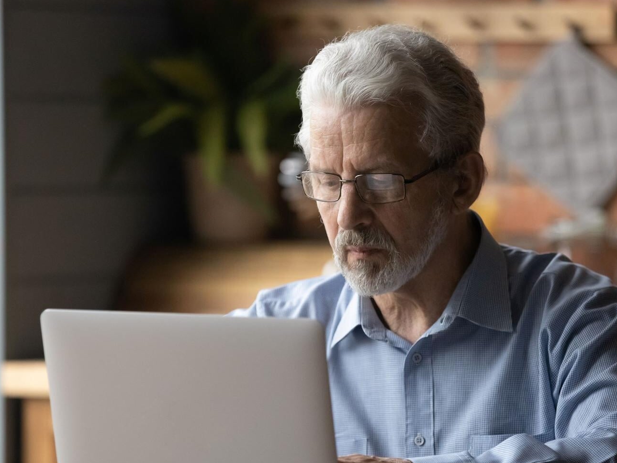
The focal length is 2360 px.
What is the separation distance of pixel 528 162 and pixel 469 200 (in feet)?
8.22

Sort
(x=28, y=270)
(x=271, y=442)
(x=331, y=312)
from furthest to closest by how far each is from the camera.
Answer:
(x=28, y=270) → (x=331, y=312) → (x=271, y=442)

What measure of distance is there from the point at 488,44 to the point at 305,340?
12.1ft

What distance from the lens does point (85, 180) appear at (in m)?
5.80

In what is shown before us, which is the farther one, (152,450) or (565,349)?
(565,349)

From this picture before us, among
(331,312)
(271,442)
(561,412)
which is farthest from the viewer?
(331,312)

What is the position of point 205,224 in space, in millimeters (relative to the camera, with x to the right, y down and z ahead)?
(-270, -19, 6159)

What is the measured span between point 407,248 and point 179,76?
2.64 m

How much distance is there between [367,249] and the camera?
3.27m

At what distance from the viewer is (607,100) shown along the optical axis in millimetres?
5756

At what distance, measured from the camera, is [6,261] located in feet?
17.6

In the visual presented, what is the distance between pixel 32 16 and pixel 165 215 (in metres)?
1.05

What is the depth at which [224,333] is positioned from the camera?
2378mm

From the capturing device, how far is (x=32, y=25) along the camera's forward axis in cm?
549

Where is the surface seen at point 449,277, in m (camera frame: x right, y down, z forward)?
(0.21, 0.07, 3.45)

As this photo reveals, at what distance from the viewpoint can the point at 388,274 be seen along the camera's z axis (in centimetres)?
329

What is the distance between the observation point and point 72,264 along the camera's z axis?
226 inches

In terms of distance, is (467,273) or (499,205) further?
(499,205)

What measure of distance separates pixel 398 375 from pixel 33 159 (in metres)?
2.29

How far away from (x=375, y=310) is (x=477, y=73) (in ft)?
8.26

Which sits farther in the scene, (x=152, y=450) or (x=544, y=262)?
(x=544, y=262)

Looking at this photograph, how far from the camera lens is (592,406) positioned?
2951 millimetres

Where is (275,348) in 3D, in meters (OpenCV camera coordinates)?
(-0.03, 0.12, 2.35)
